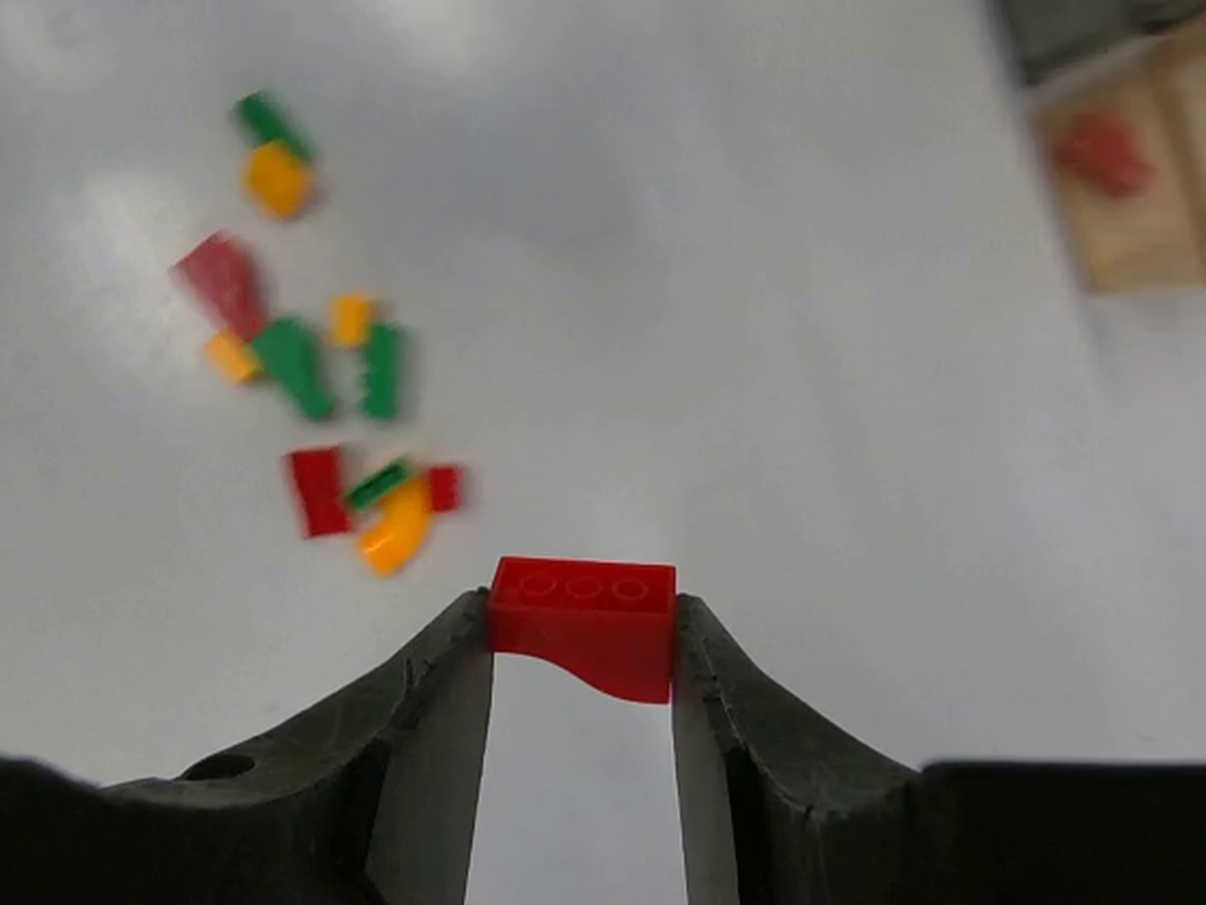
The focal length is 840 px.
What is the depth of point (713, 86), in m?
0.292
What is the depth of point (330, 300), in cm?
28.7
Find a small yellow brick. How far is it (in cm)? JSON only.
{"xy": [279, 176], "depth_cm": 26.7}
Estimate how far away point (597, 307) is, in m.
0.299
